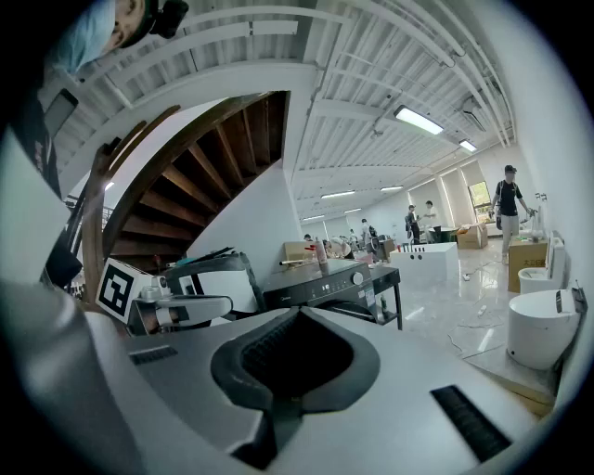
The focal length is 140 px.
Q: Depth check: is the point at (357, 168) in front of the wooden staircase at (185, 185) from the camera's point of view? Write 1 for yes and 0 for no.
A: 0
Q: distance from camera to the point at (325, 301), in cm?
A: approximately 67.0 cm
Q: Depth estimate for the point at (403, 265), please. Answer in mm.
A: approximately 2890 mm
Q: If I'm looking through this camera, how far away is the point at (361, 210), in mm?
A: approximately 5443 mm
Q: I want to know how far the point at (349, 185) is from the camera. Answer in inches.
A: approximately 169.3 in
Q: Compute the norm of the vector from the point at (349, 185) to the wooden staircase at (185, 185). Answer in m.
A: approximately 4.417 m
